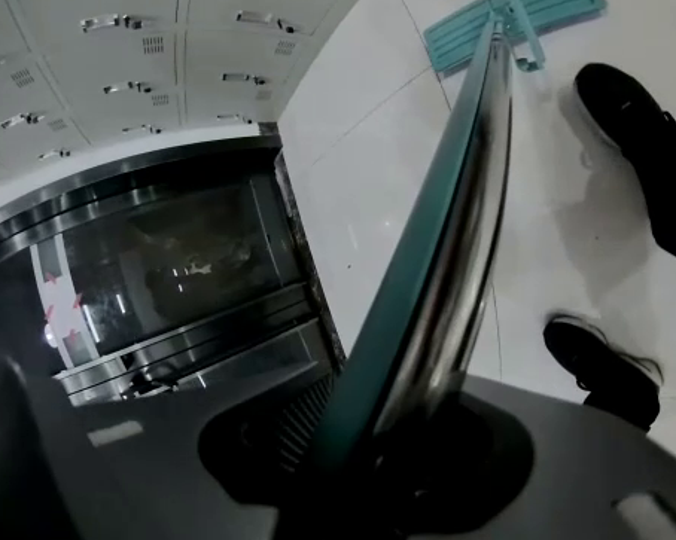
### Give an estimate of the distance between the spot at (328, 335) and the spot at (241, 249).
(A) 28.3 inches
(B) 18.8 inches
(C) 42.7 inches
A

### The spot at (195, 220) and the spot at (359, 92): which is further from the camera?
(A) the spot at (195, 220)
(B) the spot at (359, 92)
A

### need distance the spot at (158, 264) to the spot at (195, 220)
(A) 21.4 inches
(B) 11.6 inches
B

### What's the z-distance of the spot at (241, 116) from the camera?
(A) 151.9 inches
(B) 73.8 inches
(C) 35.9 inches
C

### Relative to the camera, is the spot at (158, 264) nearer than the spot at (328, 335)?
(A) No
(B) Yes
B

